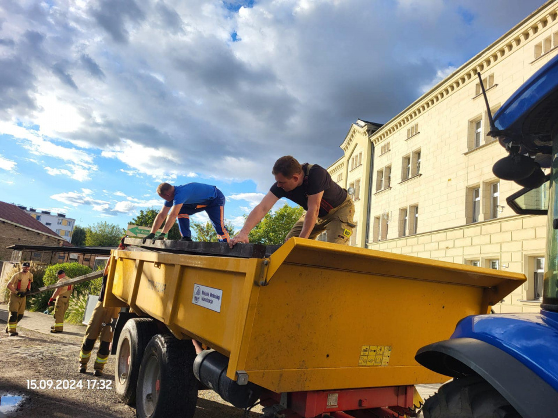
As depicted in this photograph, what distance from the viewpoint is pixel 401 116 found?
21.6 metres

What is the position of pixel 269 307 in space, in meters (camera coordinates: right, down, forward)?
(-0.05, 0.59, 2.36)

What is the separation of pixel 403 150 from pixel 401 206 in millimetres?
3207

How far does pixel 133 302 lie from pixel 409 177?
17722mm

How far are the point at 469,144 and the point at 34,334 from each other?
16486mm

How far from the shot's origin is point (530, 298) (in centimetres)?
1241

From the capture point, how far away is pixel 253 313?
2.28 m

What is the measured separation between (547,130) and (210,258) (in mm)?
2148

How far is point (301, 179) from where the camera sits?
12.9 ft

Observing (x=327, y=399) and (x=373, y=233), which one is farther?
(x=373, y=233)

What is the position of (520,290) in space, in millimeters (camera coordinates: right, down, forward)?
(7739, 2617, 12734)

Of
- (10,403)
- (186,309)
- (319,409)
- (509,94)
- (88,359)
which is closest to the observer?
(319,409)

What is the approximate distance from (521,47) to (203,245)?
15.6m

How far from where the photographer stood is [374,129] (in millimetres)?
25922

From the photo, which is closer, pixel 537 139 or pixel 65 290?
pixel 537 139

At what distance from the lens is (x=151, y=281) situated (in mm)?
4008

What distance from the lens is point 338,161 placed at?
30.4 m

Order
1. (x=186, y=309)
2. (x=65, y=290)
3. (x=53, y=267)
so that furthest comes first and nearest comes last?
(x=53, y=267), (x=65, y=290), (x=186, y=309)

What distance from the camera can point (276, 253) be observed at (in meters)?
2.21

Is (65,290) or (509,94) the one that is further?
(509,94)

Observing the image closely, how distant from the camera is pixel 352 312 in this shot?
266 centimetres

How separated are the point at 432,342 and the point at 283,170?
6.32ft

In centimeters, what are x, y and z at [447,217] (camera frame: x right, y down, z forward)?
(711, 38, 1680)
